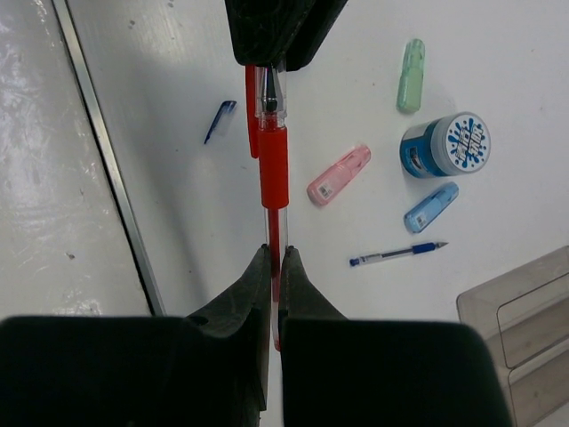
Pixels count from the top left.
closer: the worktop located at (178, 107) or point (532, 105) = the worktop located at (178, 107)
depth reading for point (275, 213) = 13.0 cm
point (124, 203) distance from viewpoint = 31.0 cm
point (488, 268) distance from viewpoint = 46.1 cm
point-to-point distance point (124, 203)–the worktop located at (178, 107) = 10.0 cm
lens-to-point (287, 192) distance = 12.9 cm
